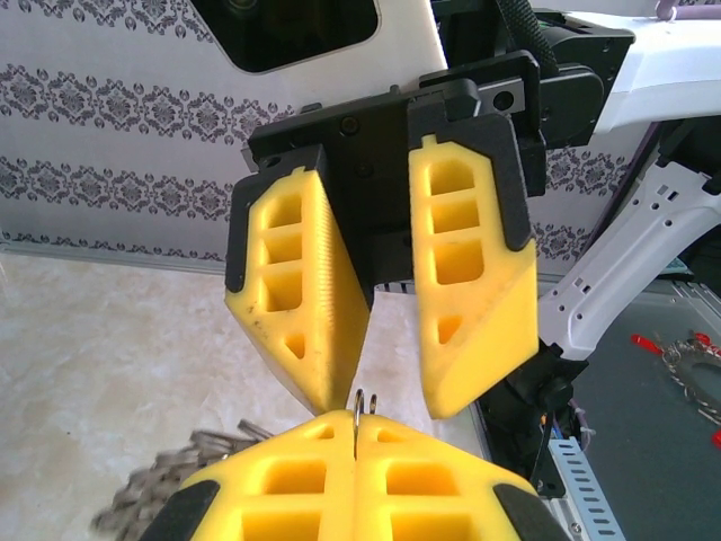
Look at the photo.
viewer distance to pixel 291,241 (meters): 0.115
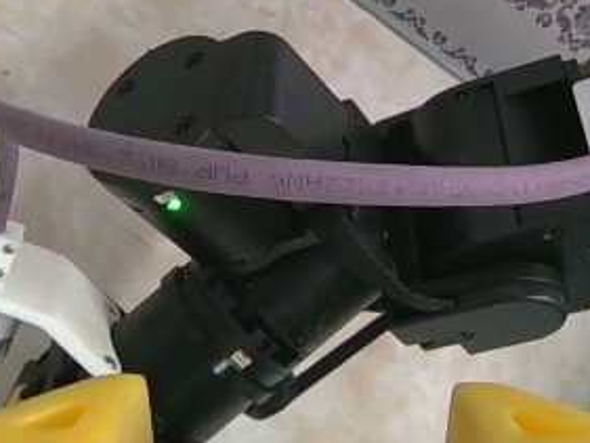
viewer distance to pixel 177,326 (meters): 0.280
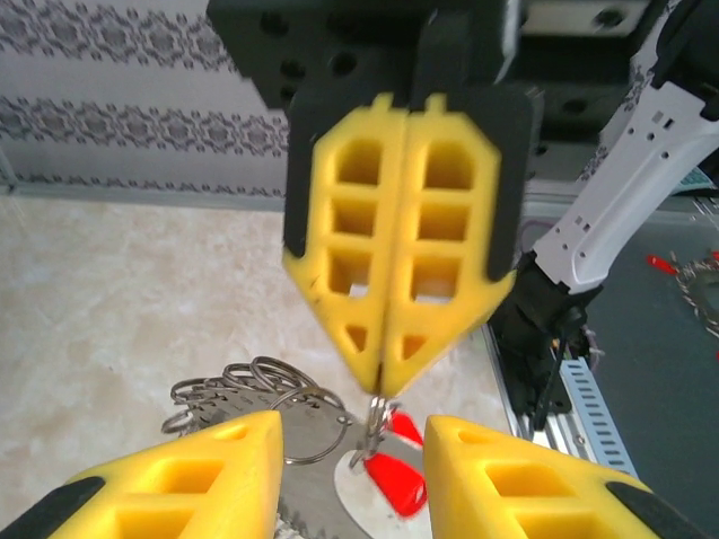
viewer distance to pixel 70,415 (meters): 0.440
